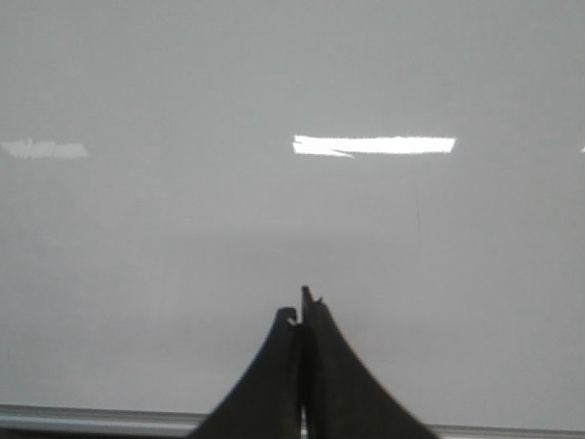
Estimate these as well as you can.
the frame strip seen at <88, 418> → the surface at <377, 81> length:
34.0 cm
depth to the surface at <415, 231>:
34.5 cm
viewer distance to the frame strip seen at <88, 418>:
37.8 cm
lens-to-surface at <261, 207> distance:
35.4 cm
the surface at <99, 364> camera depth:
37.4 cm
